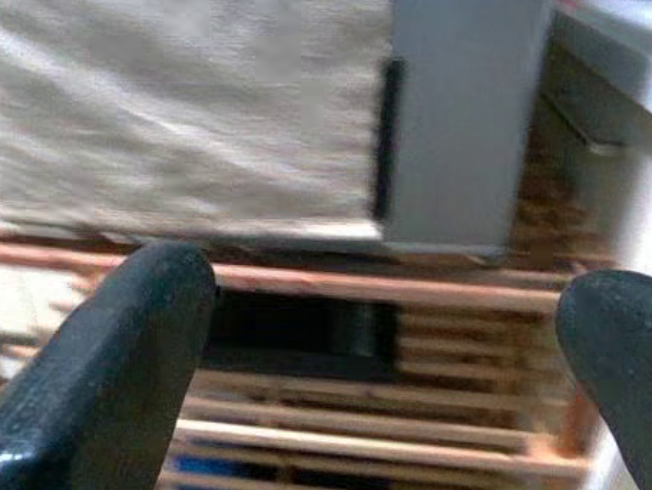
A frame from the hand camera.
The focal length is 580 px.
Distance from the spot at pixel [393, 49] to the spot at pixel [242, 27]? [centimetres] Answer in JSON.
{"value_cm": 11.1}
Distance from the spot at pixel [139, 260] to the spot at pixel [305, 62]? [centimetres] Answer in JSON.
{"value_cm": 36.6}
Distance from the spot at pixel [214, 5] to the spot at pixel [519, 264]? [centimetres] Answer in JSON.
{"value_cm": 34.5}
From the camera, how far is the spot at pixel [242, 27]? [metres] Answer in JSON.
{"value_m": 0.420}
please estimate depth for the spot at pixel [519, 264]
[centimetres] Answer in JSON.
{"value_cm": 53.7}
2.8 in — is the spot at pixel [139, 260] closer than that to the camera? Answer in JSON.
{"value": false}
